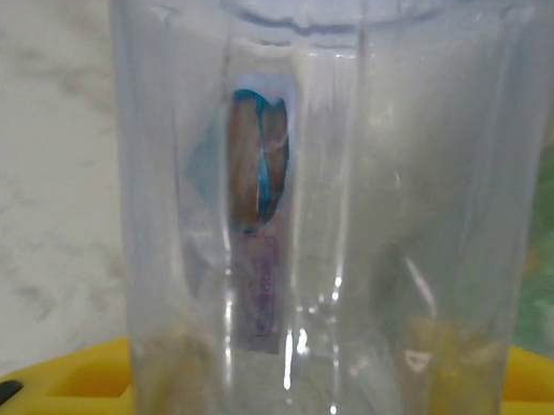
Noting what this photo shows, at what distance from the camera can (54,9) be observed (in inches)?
15.13

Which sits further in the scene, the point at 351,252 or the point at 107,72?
the point at 107,72

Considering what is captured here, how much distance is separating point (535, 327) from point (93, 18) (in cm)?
46.6

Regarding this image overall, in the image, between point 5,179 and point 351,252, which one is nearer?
point 351,252

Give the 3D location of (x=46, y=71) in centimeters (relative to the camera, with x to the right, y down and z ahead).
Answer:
(-18.8, -11.1, 35.2)

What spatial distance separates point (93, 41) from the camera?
1.289 feet

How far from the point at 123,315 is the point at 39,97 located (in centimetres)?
18.5

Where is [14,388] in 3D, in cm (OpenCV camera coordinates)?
(-4.0, 2.8, 6.6)

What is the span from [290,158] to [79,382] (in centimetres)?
12.5

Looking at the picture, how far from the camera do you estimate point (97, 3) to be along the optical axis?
41.7 cm

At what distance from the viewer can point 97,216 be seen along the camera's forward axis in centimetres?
32.1

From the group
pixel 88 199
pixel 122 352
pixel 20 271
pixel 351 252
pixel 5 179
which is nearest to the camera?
pixel 122 352

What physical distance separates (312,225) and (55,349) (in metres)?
0.199

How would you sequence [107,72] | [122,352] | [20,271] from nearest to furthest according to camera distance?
[122,352], [20,271], [107,72]

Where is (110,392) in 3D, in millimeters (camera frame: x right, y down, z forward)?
(-30, 33, 76)

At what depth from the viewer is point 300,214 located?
0.171 metres

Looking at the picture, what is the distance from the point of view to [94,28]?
1.316 ft

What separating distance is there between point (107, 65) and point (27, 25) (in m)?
0.066

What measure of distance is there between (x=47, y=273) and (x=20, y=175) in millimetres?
74

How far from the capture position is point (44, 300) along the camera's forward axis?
27.7cm

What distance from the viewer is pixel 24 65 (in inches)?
13.53

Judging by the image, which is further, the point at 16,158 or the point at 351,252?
the point at 16,158

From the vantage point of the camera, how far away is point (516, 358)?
0.245ft
